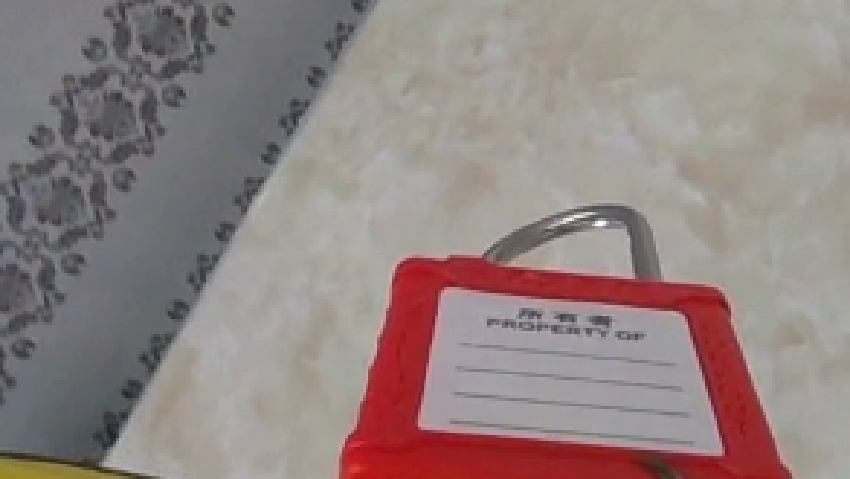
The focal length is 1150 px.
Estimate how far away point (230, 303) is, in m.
0.646
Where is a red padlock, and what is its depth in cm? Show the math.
Location: (575, 402)
Edges: (352, 435), (763, 422)
Span in the image = √((763 - 352)² + (435 - 422)²) = 411 px
Physical span ≈ 3.5 cm
Depth = focal length × physical span / span in the image = 1150 × 3.5 / 411 = 9.8 cm
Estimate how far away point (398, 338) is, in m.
0.111
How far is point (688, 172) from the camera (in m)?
0.477
